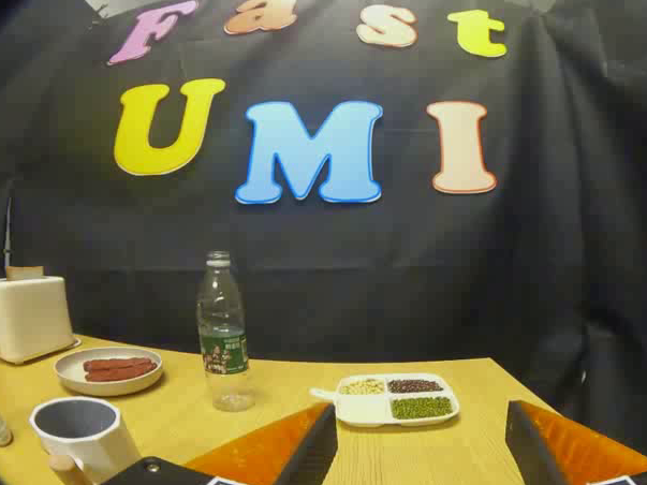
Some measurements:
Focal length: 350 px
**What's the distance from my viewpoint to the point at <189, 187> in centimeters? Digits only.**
83.9

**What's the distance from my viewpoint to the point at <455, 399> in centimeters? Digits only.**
36.9

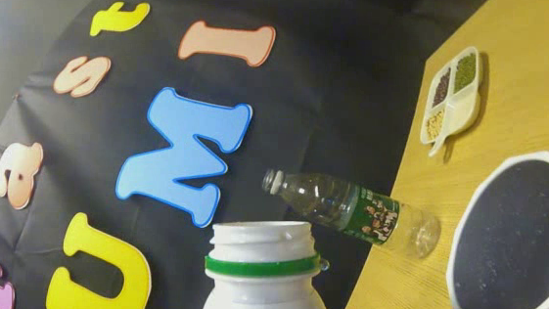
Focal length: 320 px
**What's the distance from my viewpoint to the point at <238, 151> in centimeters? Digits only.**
82.0

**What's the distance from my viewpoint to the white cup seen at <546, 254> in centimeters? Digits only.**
7.1

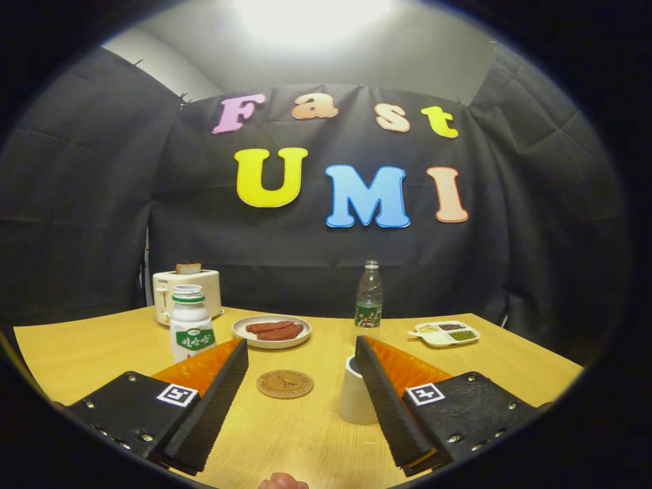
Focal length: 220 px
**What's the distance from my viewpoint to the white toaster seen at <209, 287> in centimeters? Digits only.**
58.2

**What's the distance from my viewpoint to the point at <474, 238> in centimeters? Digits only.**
90.9

